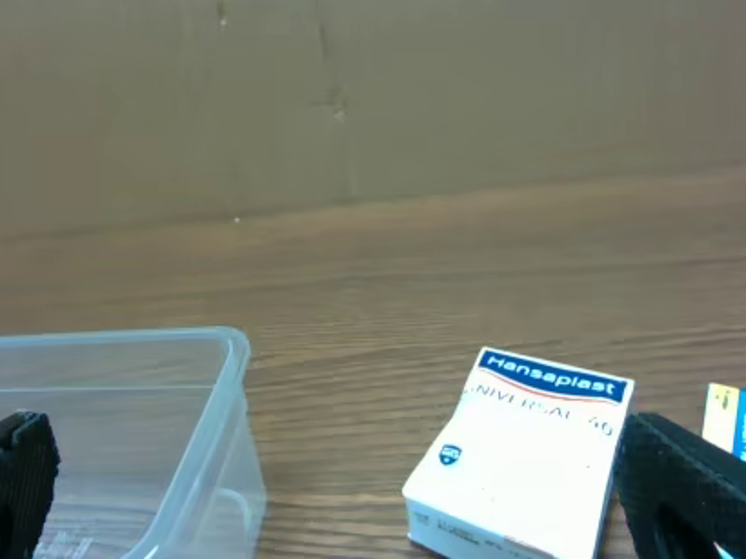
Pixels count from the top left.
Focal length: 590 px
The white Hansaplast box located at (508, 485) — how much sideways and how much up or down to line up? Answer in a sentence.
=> Along its own axes, the gripper should go toward the white Hansaplast box located at (508, 485) by 0.077 meters to the right and 0.134 meters down.
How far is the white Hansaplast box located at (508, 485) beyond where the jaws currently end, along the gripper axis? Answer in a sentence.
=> Along the gripper's pointing direction, the white Hansaplast box located at (508, 485) lies ahead of the fingertips by 0.113 meters.
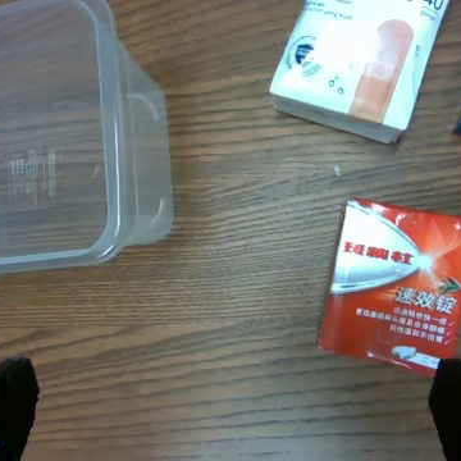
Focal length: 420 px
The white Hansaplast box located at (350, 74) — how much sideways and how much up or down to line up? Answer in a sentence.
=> Along its own axes, the gripper should go toward the white Hansaplast box located at (350, 74) by 0.066 meters to the right and 0.054 meters up.
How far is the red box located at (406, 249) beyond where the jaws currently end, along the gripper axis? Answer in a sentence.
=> Along the gripper's pointing direction, the red box located at (406, 249) lies ahead of the fingertips by 0.129 meters.
